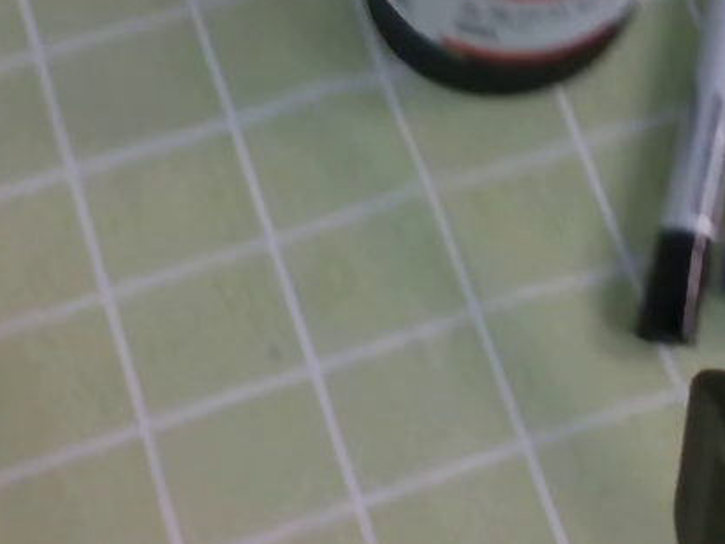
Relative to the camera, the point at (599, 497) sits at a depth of 11.2 in.
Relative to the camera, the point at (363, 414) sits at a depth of 11.5 in.
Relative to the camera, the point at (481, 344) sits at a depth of 11.6 in.
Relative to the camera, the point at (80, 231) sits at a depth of 12.1 in.
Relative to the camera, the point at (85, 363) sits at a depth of 11.7 in.
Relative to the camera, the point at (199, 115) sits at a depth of 12.4 in.
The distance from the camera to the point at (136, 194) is 12.2 in.
